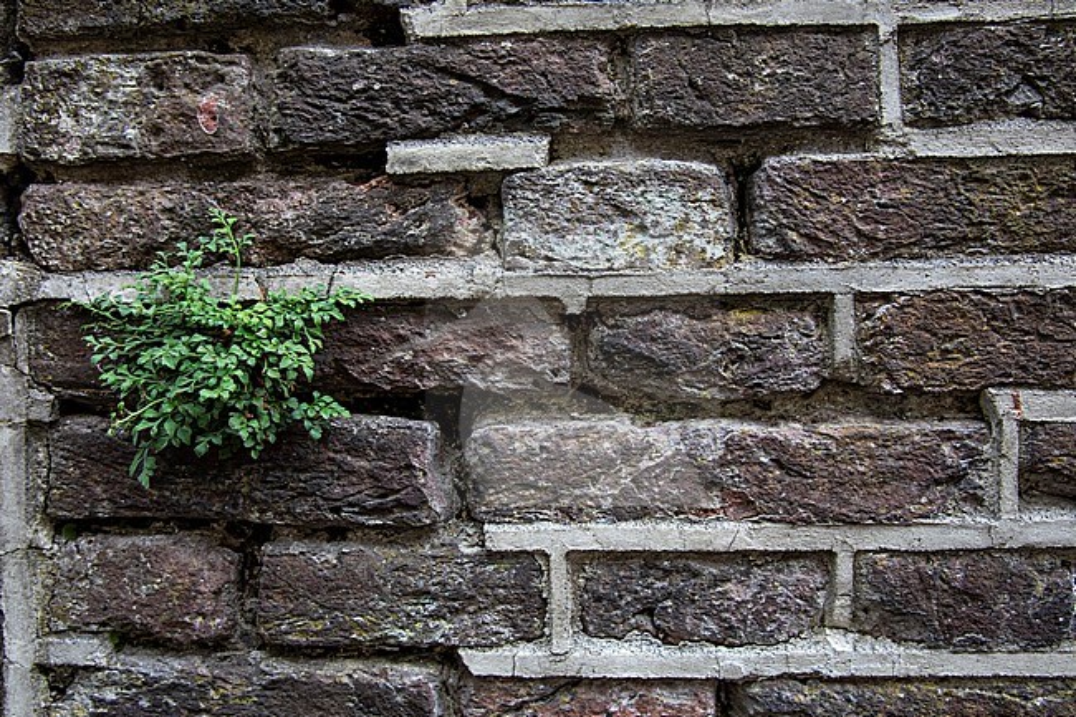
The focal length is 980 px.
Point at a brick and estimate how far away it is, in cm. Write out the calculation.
Location: (729, 471)
Endpoints: (470, 471), (987, 471)
Span in the image = 987 - 470 = 517 px
Physical span ≈ 22.2 cm
Depth = focal length * physical span / span in the image = 980 * 22.2 / 517 = 42.1 cm
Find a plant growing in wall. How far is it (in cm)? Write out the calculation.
Location: (211, 355)
Endpoints: (95, 361), (369, 298)
Span in the image = sqrt((369 - 95)^2 + (361 - 298)^2) = 281 px
Physical span ≈ 11.8 cm
Depth = focal length * physical span / span in the image = 980 * 11.8 / 281 = 41.2 cm
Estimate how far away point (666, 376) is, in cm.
42.4
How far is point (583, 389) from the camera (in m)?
0.432
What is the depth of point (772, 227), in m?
0.416
